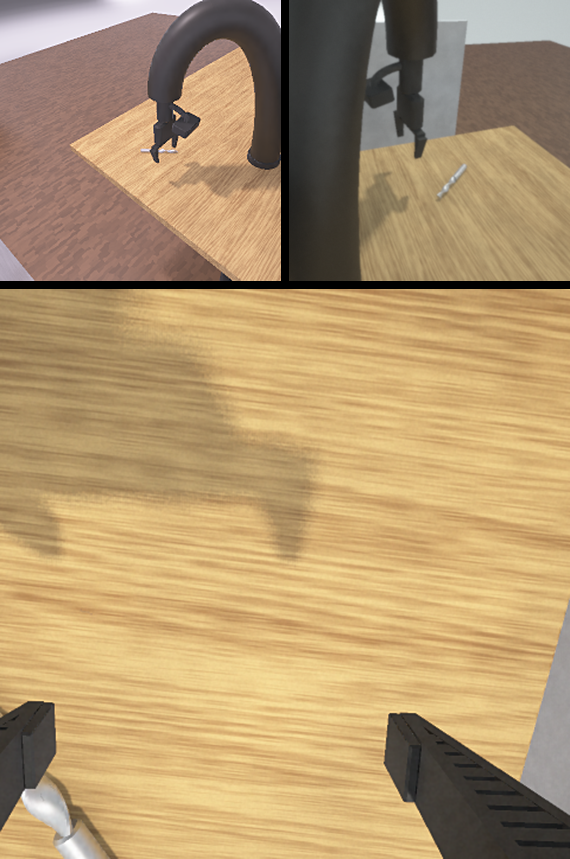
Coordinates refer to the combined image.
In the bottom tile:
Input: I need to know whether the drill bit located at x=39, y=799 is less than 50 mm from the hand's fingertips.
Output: No.
